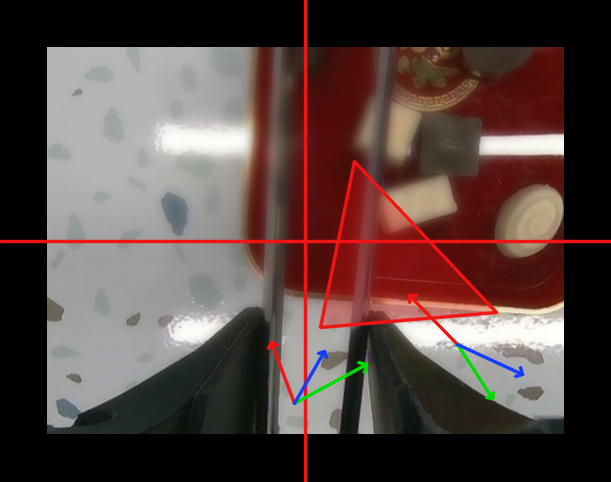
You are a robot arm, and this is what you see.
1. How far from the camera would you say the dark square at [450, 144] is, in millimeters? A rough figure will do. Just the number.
220
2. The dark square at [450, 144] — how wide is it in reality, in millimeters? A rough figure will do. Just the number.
27
